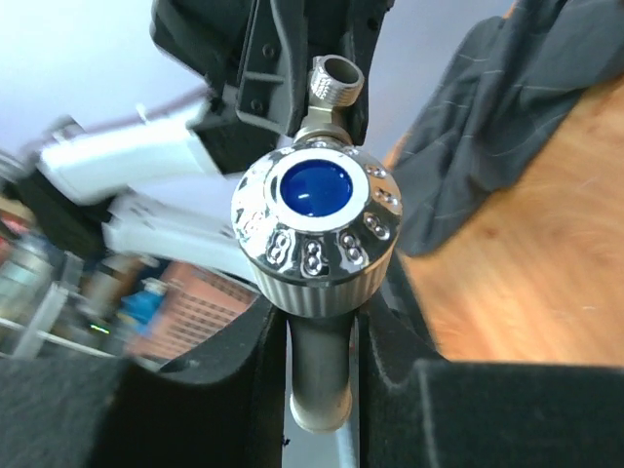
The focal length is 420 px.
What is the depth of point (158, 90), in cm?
68.7
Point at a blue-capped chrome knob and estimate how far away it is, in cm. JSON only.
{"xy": [317, 199], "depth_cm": 9.3}
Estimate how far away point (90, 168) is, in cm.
40.1
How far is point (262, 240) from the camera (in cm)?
8.9
